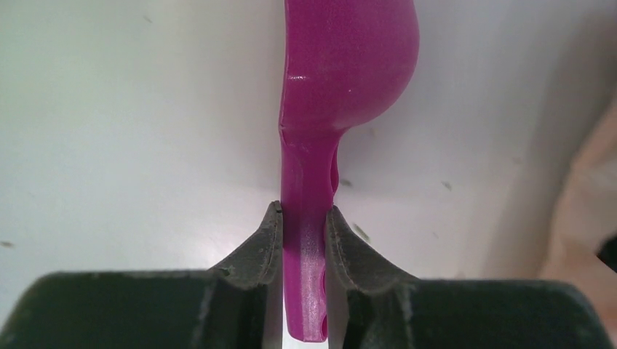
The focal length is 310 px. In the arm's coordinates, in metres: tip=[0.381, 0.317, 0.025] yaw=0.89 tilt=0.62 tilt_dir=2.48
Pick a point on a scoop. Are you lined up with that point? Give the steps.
Scoop: pixel (352, 36)
Going straight down, the gripper lands at: (307, 210)
Offset right in the image ≈ 0.016 m
Offset up in the image ≈ 0.074 m
Image right, in the arm's axes = (cos(yaw), sin(yaw)) = (cos(0.89), sin(0.89)) = (0.629, 0.777)
Image up, in the arm's axes = (-sin(yaw), cos(yaw)) = (-0.777, 0.629)
Move = offset right × image right + offset up × image up = 0.016 × (0.629, 0.777) + 0.074 × (-0.777, 0.629) = (-0.047, 0.059) m
Goal = tip + move = (0.381, 0.317) + (-0.047, 0.059) = (0.334, 0.376) m
Length of the move = √((-0.047)² + 0.059²) = 0.075 m
Lined up (within 0.02 m)? 0.075 ≥ 0.02, so no
